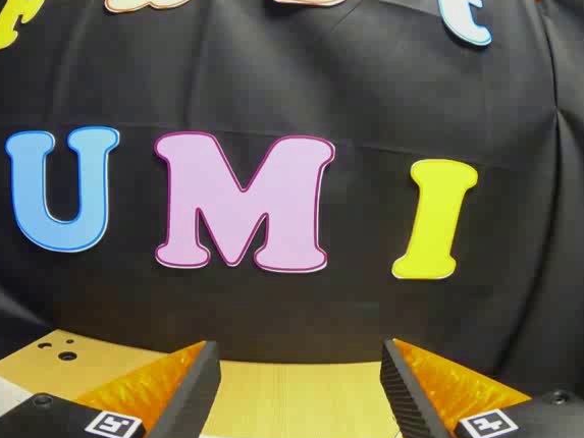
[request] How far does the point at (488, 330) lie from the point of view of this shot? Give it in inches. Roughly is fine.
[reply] Around 29 in
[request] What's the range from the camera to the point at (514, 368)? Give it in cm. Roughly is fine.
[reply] Around 66 cm
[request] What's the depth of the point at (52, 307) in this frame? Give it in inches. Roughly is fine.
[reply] Around 27 in
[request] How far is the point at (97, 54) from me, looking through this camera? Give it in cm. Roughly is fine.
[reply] Around 53 cm
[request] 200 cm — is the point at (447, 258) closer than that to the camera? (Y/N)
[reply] Y
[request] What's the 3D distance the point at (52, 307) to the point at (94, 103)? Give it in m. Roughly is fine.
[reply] Around 0.60 m
